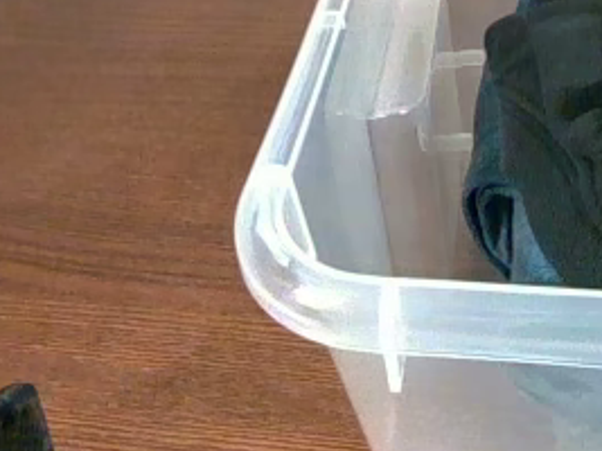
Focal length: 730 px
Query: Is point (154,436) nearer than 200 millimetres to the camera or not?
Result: No.
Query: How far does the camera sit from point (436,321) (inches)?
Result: 5.2 inches.
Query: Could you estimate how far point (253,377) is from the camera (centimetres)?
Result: I'd estimate 27.2 centimetres.
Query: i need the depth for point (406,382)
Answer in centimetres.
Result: About 16.0 centimetres.
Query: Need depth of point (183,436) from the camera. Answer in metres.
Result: 0.261 metres from the camera.
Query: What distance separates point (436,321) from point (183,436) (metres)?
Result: I get 0.154 metres.
